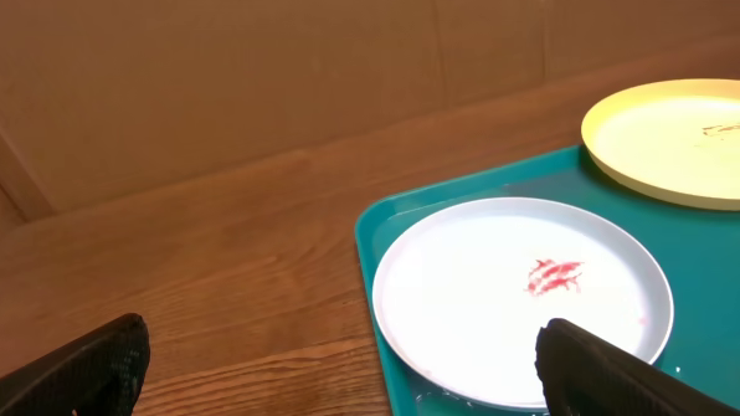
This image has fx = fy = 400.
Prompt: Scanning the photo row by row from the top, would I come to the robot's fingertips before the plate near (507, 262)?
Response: No.

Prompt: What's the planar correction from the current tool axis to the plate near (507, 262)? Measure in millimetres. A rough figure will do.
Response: It's 126 mm right and 112 mm down.

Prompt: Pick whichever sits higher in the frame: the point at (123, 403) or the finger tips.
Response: In the frame, the finger tips appear higher than the point at (123, 403).

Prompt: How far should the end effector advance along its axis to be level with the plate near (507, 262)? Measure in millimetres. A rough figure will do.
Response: Approximately 185 mm.

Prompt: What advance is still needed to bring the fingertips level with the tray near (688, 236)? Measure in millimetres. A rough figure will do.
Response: It's 177 mm.

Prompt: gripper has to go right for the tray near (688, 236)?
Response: Yes.

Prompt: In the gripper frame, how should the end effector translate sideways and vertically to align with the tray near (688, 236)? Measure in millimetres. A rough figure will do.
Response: Shift 251 mm right and 84 mm down.

